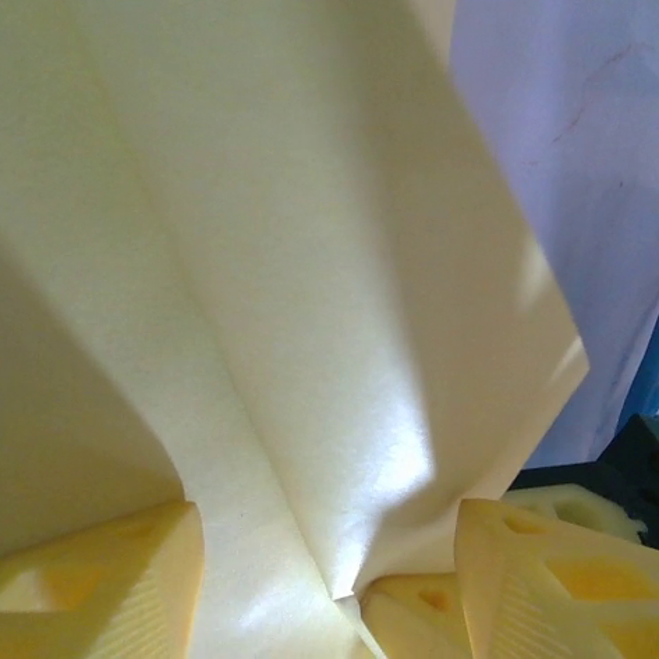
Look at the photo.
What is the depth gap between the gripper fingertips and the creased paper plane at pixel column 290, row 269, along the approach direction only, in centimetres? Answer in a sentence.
The along-axis distance from the fingertips to the creased paper plane at pixel column 290, row 269 works out to 1.2 centimetres.
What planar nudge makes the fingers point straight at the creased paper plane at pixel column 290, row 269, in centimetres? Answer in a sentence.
The in-plane displacement between the gripper axis and the creased paper plane at pixel column 290, row 269 amounts to 0.6 centimetres to the left and 4.2 centimetres up.
